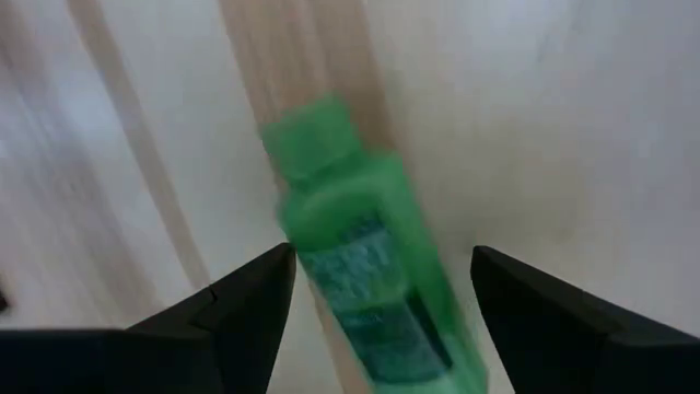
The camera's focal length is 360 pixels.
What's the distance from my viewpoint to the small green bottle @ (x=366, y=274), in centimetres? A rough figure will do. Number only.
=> 9
